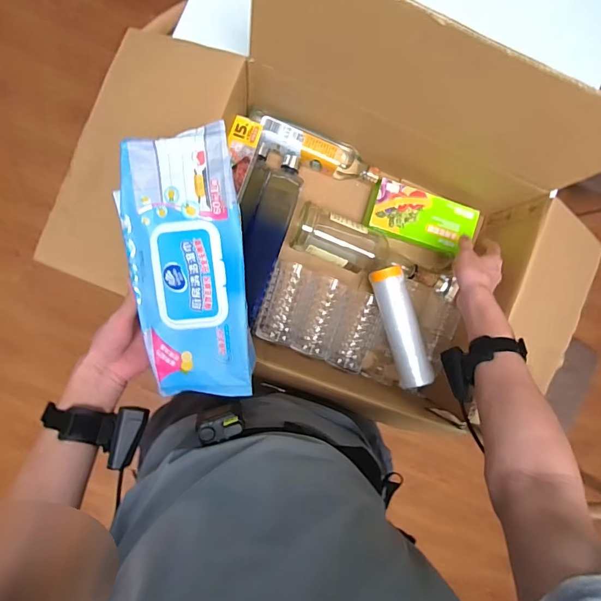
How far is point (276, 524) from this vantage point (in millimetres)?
354

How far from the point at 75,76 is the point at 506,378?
171.5 centimetres

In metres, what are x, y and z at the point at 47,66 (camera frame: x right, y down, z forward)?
(-0.889, -0.822, 1.441)

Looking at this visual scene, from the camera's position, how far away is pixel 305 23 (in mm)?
488

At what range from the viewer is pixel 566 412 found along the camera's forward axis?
1.262 m

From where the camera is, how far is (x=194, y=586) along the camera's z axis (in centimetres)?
27.8

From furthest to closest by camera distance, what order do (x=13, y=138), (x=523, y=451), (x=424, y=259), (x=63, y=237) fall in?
(x=13, y=138) > (x=424, y=259) > (x=63, y=237) > (x=523, y=451)

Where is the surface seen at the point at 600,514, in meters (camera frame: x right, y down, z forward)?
(0.756, 0.538, 1.036)

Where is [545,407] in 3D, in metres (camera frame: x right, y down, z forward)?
(0.253, 0.110, 0.425)

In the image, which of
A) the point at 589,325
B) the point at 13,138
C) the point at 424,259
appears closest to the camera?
the point at 424,259

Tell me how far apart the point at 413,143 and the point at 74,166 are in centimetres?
54.1

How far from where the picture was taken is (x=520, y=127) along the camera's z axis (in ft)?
1.819

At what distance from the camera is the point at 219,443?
469 millimetres

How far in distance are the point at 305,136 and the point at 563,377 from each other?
1.105m

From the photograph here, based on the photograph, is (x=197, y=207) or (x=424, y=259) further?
(x=424, y=259)

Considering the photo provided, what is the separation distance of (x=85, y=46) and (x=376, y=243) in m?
1.455

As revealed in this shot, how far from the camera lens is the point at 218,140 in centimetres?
43.5

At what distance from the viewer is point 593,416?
2071 millimetres

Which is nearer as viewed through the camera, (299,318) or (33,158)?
(299,318)

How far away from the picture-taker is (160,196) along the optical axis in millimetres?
449

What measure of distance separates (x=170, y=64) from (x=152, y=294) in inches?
14.53

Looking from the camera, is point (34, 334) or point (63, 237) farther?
point (34, 334)

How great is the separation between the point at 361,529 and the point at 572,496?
0.192 meters
